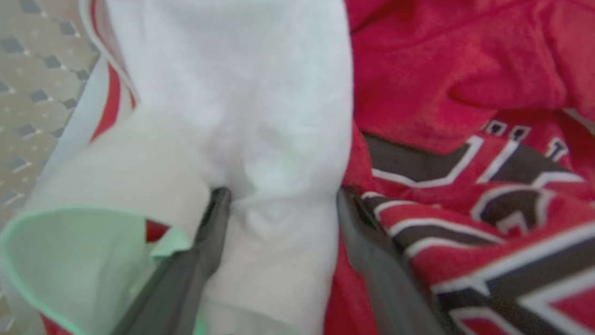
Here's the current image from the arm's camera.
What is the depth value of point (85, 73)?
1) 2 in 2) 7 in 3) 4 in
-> 3)
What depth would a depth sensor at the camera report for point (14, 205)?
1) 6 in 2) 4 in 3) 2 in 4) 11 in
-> 2)
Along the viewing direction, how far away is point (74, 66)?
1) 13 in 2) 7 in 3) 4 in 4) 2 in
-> 3)
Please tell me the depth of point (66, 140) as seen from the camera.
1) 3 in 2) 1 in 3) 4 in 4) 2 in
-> 3)
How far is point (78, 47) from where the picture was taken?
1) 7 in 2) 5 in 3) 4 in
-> 3)
